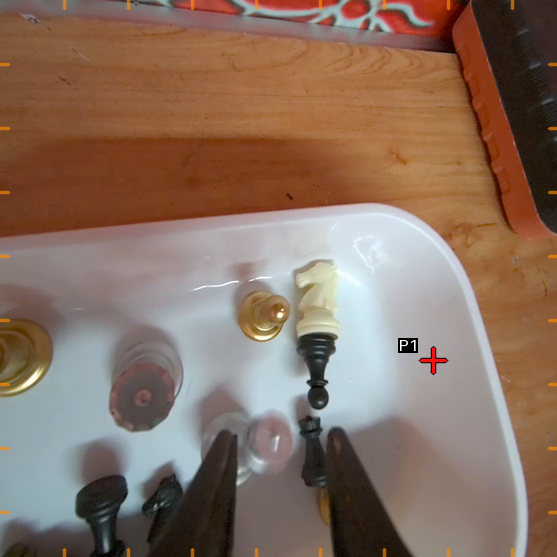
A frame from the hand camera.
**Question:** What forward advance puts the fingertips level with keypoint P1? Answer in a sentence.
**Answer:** The fingertips would draw even with keypoint P1 after a forward move of 7.2 cm.

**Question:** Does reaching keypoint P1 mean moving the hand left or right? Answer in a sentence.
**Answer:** The side of the gripper that keypoint P1 is on is the right.

